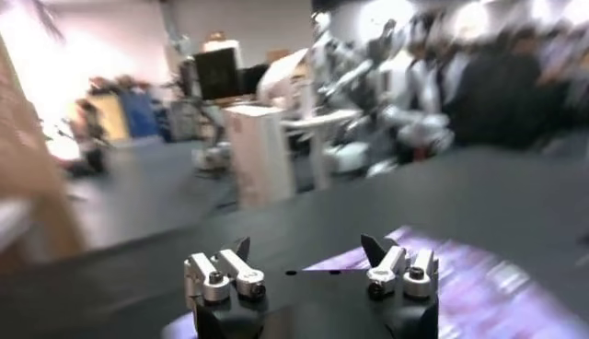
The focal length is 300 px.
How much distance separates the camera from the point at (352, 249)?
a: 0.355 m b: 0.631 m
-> a
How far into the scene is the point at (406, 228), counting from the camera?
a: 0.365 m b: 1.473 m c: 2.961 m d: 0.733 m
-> a
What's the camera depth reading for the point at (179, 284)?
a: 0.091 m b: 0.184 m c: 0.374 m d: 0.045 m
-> c
